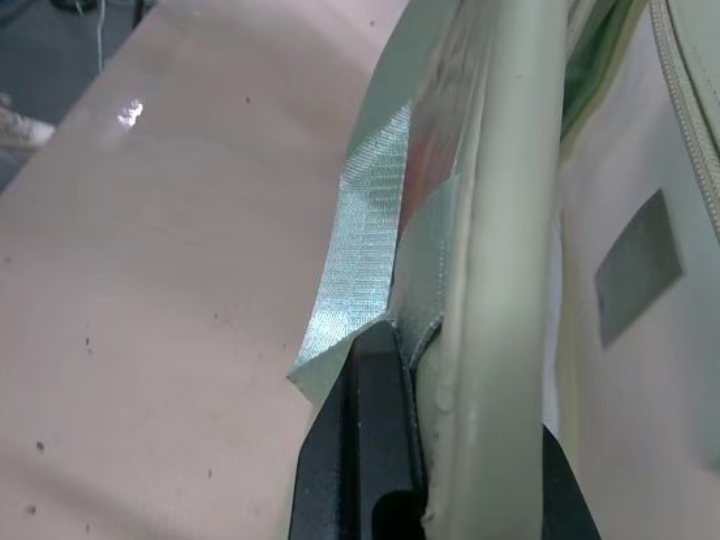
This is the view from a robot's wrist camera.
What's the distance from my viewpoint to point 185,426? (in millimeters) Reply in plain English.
The distance from the camera to point 185,426 is 186 mm.

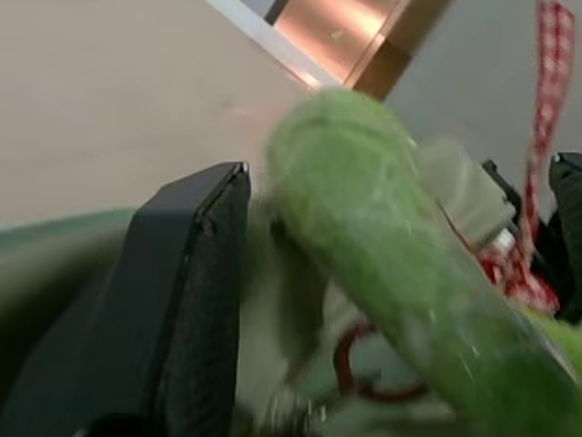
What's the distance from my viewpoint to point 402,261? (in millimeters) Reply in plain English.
The distance from the camera to point 402,261 is 99 mm.

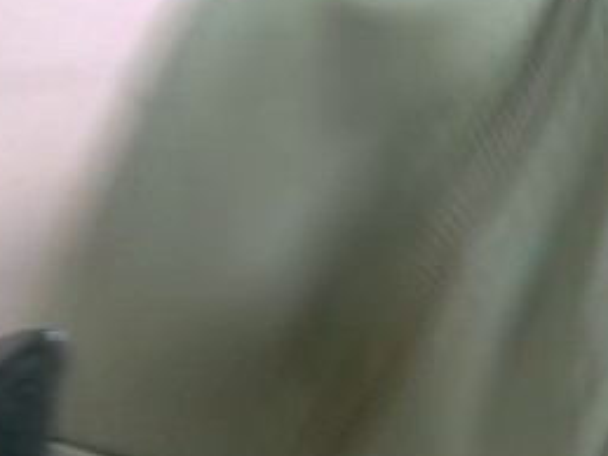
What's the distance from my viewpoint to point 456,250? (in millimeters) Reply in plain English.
The distance from the camera to point 456,250 is 104 mm.

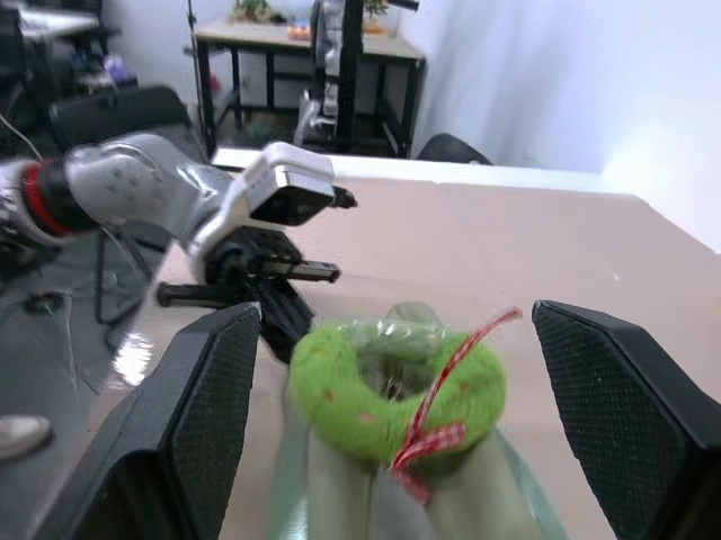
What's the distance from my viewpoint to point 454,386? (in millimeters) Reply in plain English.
The distance from the camera to point 454,386 is 171 mm.

